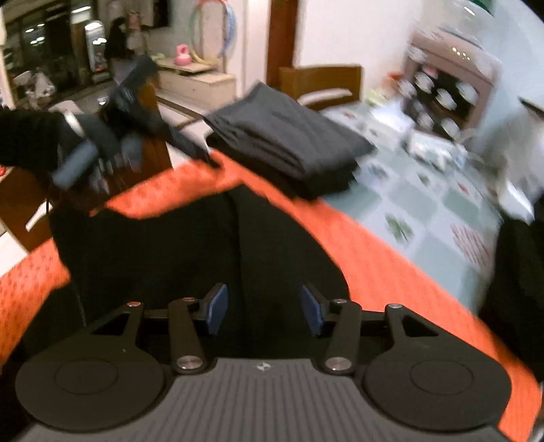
Q1. Tell me the distance from the viewpoint to the surface at (424, 285). Tell me briefly.
A1. 30.5 centimeters, roughly.

Q2. What's the depth to the surface at (371, 40)? Tell me briefly.
A2. Maybe 71.4 centimeters.

Q3. The surface at (383, 230) closer than the surface at (287, 272)?
A3. No.

Q4. Which is nearer to us in this shot, the surface at (380, 320) or the surface at (188, 278)? Answer in a sentence.
A4. Pretty sure it's the surface at (380, 320).

Q5. Say whether the surface at (201, 122) is located less than 300 centimeters from the camera that shot this.
A5. Yes.

